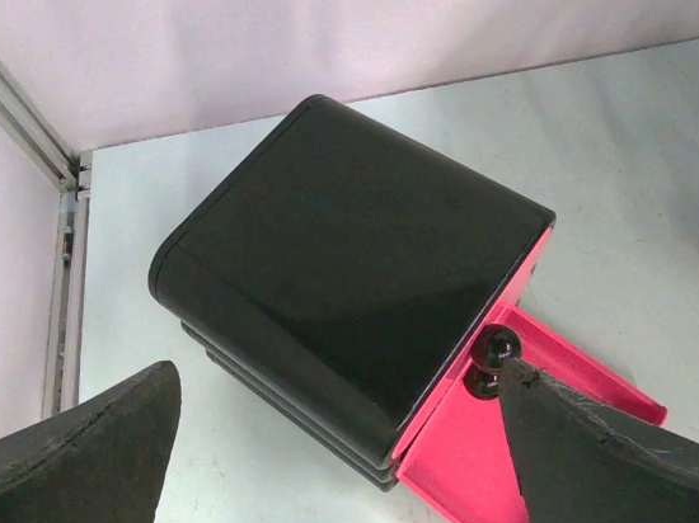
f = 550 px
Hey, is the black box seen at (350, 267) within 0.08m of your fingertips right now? no
